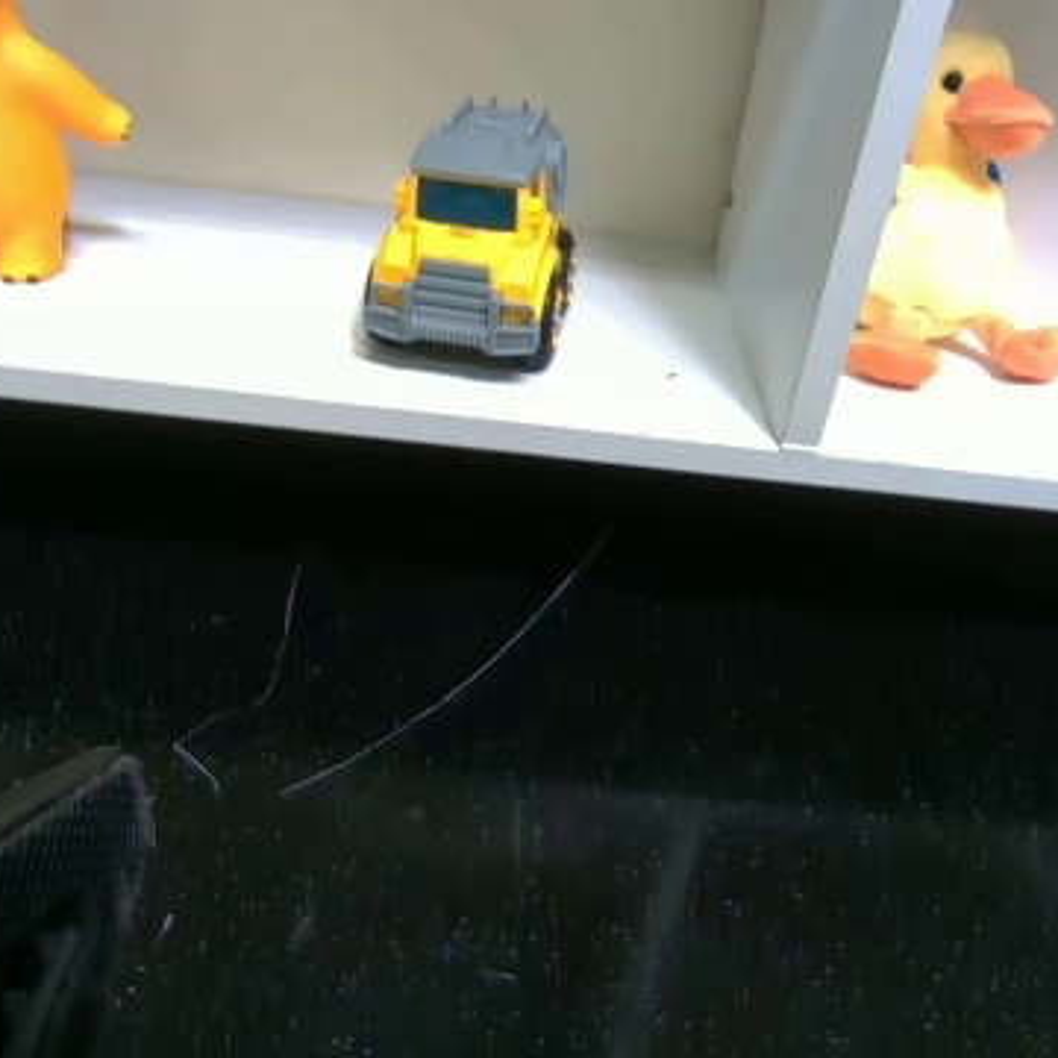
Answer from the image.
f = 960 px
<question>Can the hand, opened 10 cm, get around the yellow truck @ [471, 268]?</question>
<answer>yes</answer>
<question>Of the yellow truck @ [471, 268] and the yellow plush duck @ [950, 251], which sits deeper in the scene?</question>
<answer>Looks like the yellow plush duck.</answer>
